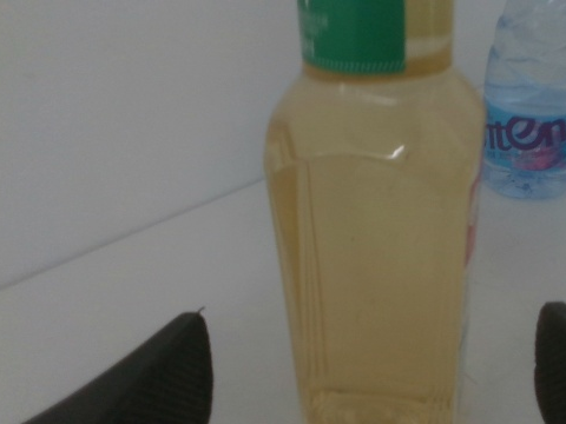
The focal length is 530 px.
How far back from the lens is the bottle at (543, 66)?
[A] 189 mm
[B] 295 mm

[B]

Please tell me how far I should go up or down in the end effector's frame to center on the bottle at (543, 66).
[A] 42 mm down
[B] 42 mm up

[B]

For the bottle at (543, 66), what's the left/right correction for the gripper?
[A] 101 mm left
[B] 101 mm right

[B]

